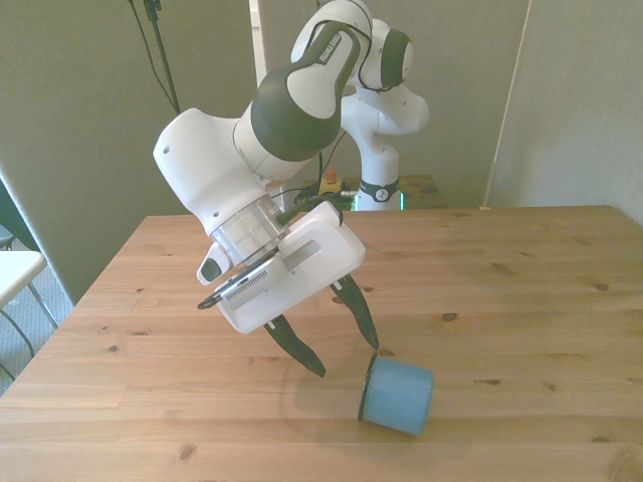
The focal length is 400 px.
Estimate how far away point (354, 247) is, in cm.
42.3
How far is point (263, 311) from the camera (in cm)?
48.2
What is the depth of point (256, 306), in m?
0.48
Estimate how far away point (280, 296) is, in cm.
46.7
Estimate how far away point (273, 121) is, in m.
0.41
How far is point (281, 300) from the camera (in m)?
0.47
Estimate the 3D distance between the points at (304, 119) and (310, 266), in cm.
15.7
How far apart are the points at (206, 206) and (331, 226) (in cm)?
13.7
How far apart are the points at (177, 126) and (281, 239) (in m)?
0.16
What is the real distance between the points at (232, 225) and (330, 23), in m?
0.32
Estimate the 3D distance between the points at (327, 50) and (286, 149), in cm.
15.6
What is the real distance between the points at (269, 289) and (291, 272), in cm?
3.9
